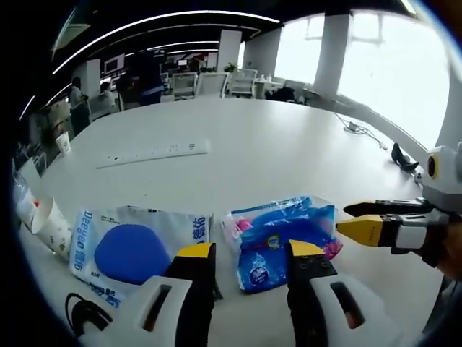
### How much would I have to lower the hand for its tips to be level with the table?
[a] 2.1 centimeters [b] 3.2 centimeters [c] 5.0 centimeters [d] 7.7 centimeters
c

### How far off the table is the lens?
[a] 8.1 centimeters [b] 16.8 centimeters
b

